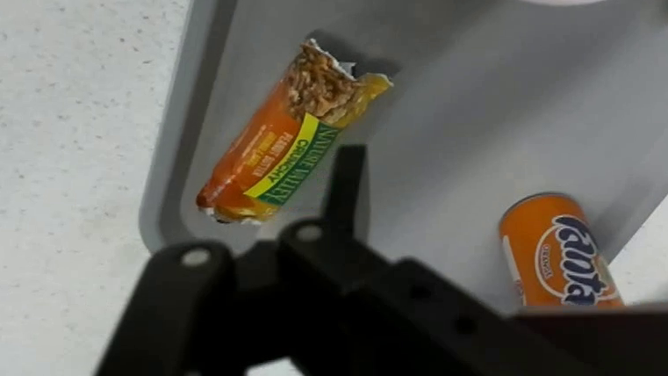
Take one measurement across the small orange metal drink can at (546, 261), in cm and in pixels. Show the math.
Real size ~ 5.3 cm
Edge pixels: (511, 275), (594, 243)
Size in the image = sqrt((594 - 511)**2 + (275 - 243)**2) = 89 px
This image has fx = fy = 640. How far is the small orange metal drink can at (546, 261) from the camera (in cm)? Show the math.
Distance from the camera = focal length * real size / size in the image = 640 * 5.3 / 89 = 38.1 cm
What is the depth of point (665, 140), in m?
0.399
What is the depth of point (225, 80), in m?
0.337
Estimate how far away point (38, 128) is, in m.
0.343
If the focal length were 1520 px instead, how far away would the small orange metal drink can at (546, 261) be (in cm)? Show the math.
Distance from the camera = focal length * real size / size in the image = 1520 * 5.3 / 89 = 90.5 cm
